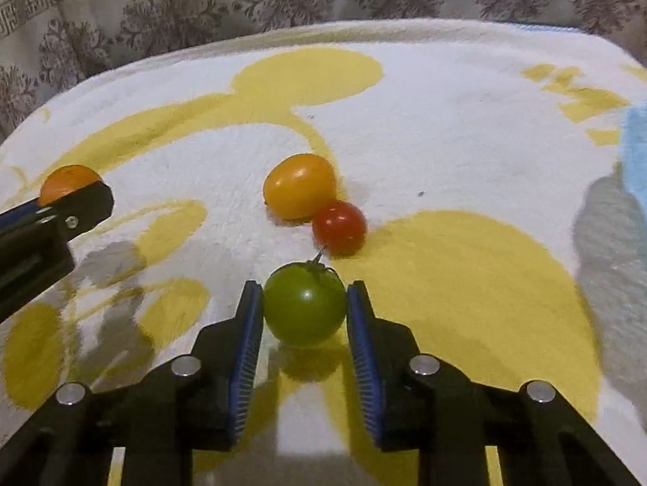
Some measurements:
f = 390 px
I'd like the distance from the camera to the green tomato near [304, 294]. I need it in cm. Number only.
12.1
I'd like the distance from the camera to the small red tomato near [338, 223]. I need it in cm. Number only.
19.3
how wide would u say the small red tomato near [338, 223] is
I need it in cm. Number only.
2.9
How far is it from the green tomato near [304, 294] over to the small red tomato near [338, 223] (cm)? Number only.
7.7
